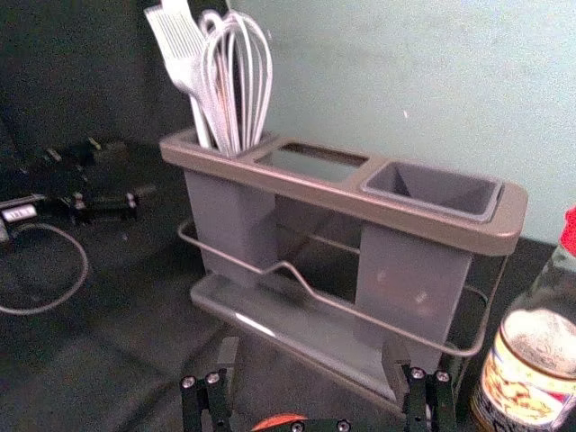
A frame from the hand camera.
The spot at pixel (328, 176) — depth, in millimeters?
877 mm
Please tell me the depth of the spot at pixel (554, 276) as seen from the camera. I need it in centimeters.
17.5 cm
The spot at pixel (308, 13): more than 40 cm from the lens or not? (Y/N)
Y
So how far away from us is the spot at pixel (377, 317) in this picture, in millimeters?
231 mm
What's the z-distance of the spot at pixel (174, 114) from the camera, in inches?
33.0 in
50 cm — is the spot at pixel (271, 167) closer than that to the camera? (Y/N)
Y
